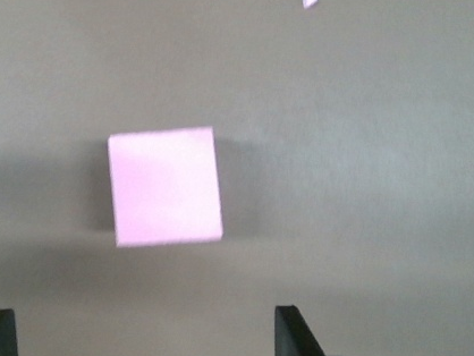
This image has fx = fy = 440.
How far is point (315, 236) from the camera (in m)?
0.302
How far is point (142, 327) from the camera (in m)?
0.303
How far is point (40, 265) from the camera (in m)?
0.306
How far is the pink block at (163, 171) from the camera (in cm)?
25.4
